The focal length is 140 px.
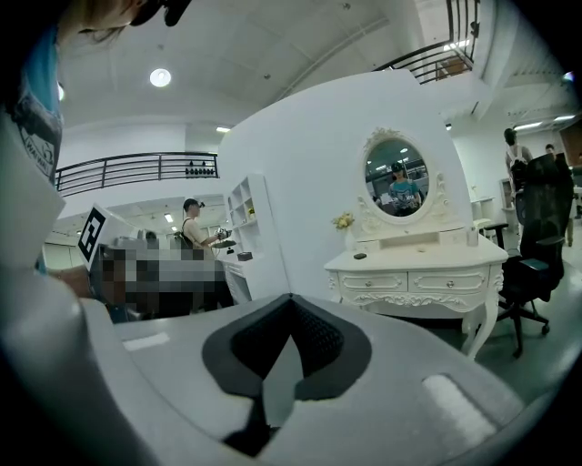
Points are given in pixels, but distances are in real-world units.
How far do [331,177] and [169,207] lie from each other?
4.494m

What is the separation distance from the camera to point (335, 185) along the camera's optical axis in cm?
116.4

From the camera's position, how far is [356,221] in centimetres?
108.9

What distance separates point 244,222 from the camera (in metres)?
2.044

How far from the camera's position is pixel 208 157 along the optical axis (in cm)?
349.0

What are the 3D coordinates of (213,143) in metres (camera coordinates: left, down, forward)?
(2.526, -2.835, 3.712)

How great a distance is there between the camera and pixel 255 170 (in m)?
2.021

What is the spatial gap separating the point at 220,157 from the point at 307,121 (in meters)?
2.903

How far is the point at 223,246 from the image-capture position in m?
2.693

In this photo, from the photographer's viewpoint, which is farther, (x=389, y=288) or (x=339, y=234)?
(x=339, y=234)

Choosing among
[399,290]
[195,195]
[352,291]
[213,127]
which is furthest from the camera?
[213,127]

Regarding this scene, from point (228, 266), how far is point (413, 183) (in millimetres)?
2384

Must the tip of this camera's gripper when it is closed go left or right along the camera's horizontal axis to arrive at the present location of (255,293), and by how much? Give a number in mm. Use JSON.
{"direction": "left", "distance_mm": 436}

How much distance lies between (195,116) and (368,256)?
5.658 metres

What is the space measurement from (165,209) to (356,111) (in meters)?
5.001

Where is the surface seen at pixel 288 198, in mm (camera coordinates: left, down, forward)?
(23, -376, 1627)

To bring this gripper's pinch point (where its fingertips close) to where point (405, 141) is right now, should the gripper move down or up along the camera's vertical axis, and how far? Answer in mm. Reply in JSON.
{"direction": "up", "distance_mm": 658}

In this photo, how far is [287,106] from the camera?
133.7cm

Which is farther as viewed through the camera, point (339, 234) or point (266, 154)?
point (266, 154)

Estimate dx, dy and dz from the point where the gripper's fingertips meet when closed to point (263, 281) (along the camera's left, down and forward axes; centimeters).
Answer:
(34.8, 61.6, 159.6)

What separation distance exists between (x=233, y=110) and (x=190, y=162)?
224.4cm

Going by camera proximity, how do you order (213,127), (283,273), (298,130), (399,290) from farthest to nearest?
(213,127)
(283,273)
(298,130)
(399,290)

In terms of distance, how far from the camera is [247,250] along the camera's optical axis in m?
2.199

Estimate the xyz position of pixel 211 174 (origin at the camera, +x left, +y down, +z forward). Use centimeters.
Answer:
(229.8, -162.1, 351.7)

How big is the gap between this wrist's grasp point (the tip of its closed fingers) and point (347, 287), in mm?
802

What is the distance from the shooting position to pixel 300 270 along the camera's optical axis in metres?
1.696
